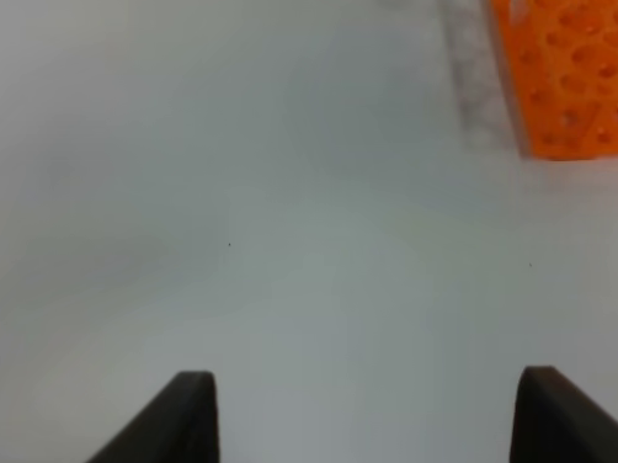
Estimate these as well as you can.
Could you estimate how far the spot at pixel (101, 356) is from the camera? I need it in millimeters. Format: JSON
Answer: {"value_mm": 384}
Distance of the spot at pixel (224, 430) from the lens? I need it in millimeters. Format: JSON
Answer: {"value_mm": 366}
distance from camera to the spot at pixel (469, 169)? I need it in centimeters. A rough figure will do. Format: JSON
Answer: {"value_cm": 46}
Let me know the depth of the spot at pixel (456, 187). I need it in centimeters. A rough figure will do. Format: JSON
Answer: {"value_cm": 45}
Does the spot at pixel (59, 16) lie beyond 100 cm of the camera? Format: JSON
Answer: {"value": false}
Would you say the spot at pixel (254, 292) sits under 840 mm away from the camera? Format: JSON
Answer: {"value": true}
